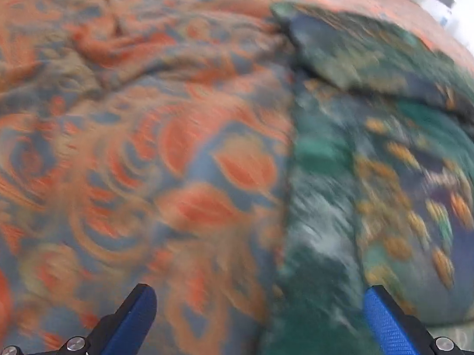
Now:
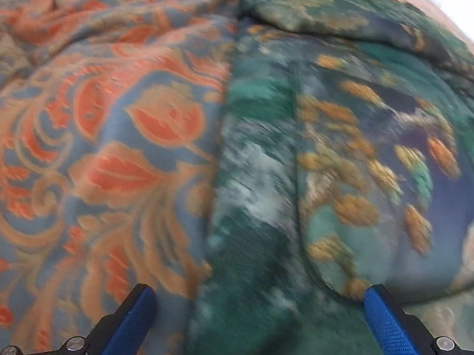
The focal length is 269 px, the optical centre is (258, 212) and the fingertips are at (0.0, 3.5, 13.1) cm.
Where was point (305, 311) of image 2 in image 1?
[358, 326]
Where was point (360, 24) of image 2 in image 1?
[400, 86]
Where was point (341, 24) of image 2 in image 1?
[384, 85]
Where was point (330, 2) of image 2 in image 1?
[376, 62]
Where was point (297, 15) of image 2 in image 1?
[347, 75]
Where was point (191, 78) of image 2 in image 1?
[261, 129]
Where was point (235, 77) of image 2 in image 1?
[301, 135]
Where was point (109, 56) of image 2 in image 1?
[185, 96]
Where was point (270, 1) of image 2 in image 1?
[324, 58]
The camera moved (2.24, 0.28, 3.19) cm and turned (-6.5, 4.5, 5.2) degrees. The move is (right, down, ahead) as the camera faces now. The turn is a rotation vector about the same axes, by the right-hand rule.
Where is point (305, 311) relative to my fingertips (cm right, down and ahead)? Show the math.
Match in image 1: (358, 326)
Lens distortion: too large to triangulate
Depth ≈ 9.5 cm
Right of the camera ≈ 1.8 cm
Down from the camera ≈ 3.7 cm
From the fingertips = (right, down, depth) − fingertips = (1.8, 3.7, 9.5) − (0.0, 3.5, 13.1) = (1.8, 0.2, -3.6) cm
If I closed now, would that point be between the fingertips? maybe
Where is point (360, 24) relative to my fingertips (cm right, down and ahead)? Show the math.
Match in image 1: (400, 86)
Lens distortion: too large to triangulate
Depth ≈ 19.1 cm
Right of the camera ≈ 9.5 cm
Down from the camera ≈ -17.4 cm
From the fingertips = (right, down, depth) − fingertips = (9.5, -17.4, 19.1) − (0.0, 3.5, 13.1) = (9.5, -20.9, 6.0) cm
If I closed now, would that point be between the fingertips? no
